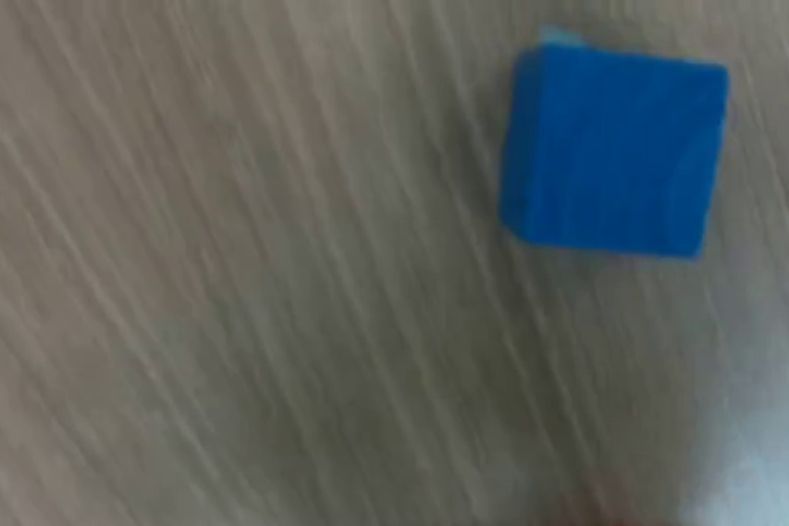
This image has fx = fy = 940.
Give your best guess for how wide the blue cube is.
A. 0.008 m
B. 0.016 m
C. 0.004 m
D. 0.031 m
D

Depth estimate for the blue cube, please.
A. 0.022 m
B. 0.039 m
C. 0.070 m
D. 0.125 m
D

